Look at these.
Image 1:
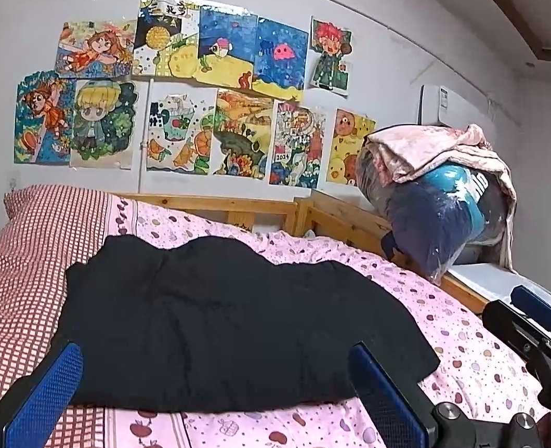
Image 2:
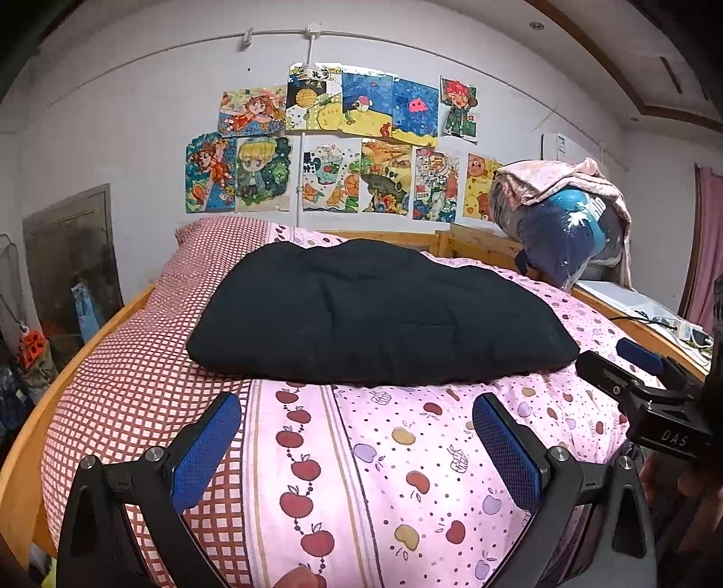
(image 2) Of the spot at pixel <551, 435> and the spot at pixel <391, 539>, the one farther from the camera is the spot at pixel <551, 435>.
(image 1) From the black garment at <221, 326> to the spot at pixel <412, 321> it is 0.29 metres.
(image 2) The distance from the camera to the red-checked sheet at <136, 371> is 0.22 metres.
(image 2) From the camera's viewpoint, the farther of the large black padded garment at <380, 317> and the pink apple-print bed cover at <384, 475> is the large black padded garment.
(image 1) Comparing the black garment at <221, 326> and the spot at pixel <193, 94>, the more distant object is the spot at pixel <193, 94>.
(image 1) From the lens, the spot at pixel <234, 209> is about 1.34 metres away.
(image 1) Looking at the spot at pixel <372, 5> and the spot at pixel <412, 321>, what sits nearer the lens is the spot at pixel <412, 321>.
